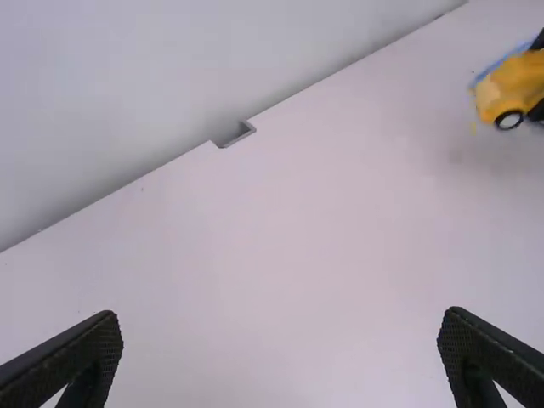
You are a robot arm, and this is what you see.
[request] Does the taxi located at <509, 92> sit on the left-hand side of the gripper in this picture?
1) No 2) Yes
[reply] 1) No
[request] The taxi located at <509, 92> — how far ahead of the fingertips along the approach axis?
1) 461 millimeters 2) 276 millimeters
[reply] 2) 276 millimeters
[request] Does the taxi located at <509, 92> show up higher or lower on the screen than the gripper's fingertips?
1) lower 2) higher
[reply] 2) higher
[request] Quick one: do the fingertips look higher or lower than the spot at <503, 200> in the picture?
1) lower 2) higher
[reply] 1) lower
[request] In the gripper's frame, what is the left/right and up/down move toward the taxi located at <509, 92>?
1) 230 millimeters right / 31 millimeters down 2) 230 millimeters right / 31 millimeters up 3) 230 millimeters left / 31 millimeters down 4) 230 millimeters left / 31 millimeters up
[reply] 2) 230 millimeters right / 31 millimeters up
